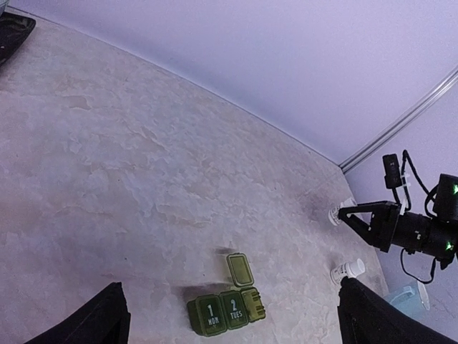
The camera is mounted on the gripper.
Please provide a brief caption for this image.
Green day-labelled compartments and a black robotic arm
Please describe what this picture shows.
The picture shows a mottled, pale surface with green compartments marked with days of the week, while a black robotic arm and small white items appear towards the right.
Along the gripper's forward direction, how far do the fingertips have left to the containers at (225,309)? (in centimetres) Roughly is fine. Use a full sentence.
Depth-wise, along the approach, the containers at (225,309) lies in front of the fingers by 8 cm.
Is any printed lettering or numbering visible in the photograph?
Yes, lettering and numbers are visible in the photograph.
